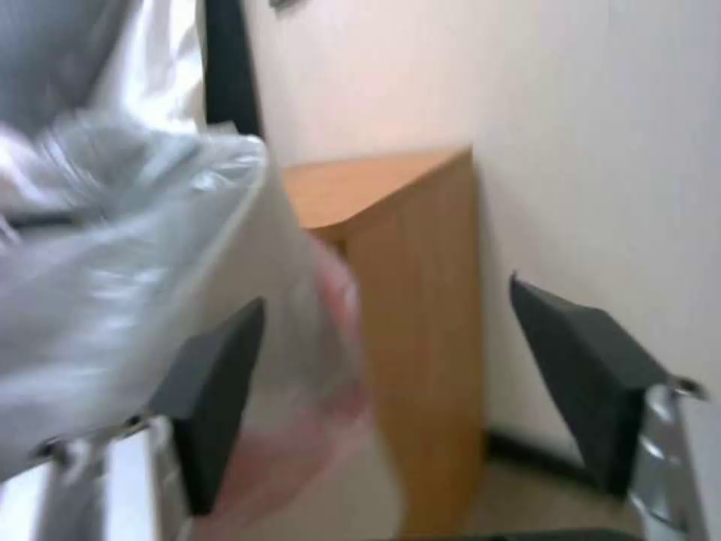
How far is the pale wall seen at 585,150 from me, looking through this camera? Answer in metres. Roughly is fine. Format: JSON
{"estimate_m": 0.48}
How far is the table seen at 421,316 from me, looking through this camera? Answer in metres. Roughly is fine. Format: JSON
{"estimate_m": 0.45}
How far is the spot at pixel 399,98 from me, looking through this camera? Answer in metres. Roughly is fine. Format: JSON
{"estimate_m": 0.61}
